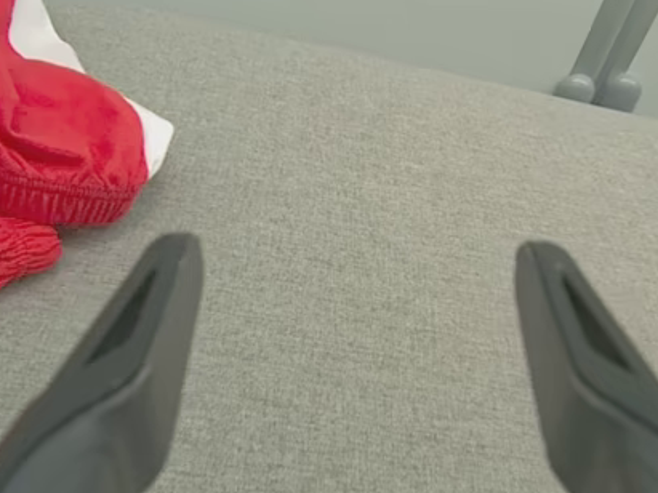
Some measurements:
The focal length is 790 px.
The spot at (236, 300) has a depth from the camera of 28 cm.
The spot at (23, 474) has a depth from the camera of 7 cm.
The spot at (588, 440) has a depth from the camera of 8 cm.
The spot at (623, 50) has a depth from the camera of 77 cm.
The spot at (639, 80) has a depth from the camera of 80 cm.
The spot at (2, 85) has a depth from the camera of 26 cm.
